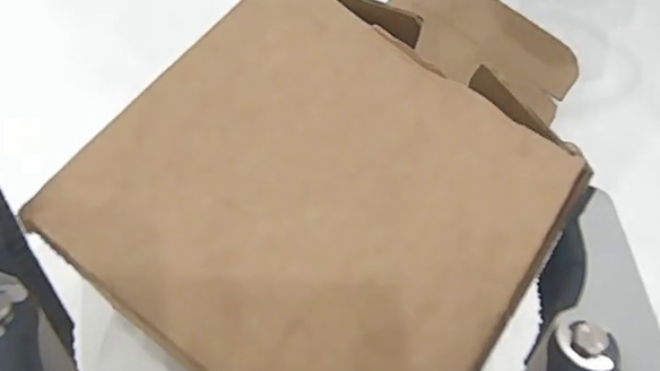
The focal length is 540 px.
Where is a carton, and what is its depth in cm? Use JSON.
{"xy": [307, 249], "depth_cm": 9.8}
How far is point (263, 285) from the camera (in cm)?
9.4
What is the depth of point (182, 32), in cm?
21.6
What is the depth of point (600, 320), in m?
0.09
